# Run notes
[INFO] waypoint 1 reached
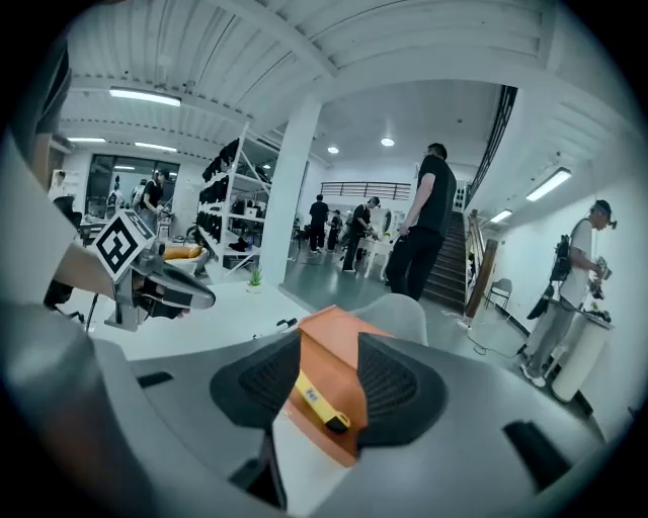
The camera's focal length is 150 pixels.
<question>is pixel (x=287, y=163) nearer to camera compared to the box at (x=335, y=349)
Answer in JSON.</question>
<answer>{"value": false}</answer>
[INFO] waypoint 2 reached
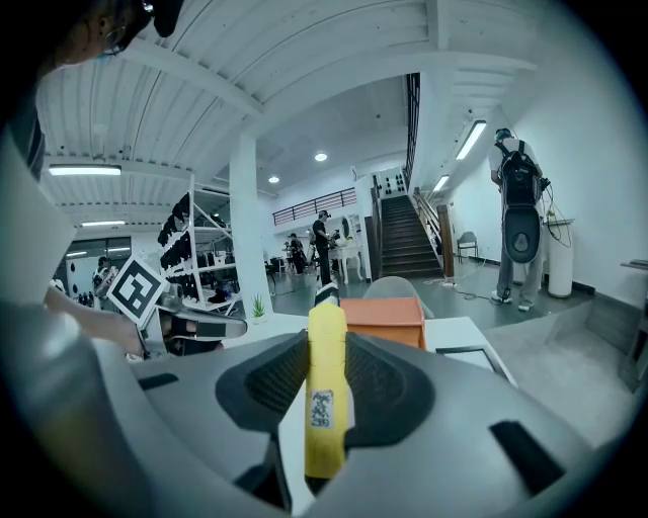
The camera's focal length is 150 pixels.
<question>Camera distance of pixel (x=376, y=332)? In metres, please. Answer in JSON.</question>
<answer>{"value_m": 0.33}</answer>
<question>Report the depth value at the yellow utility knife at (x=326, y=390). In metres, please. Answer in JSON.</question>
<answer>{"value_m": 0.09}</answer>
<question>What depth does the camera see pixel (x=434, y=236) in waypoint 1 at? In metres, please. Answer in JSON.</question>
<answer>{"value_m": 0.99}</answer>
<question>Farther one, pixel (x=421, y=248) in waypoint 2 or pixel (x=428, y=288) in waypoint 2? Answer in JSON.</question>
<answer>{"value": "pixel (x=421, y=248) in waypoint 2"}</answer>
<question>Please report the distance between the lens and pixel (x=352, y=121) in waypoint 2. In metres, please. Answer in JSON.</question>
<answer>{"value_m": 4.26}</answer>
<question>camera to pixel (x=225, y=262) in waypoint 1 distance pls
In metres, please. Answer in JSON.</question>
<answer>{"value_m": 1.83}</answer>
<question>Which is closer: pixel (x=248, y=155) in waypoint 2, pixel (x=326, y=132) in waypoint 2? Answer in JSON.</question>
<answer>{"value": "pixel (x=248, y=155) in waypoint 2"}</answer>
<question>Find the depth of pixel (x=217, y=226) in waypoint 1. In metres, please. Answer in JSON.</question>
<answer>{"value_m": 1.38}</answer>
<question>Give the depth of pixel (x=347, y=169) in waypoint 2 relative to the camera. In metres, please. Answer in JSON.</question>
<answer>{"value_m": 6.52}</answer>
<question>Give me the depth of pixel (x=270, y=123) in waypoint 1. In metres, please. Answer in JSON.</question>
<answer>{"value_m": 2.00}</answer>
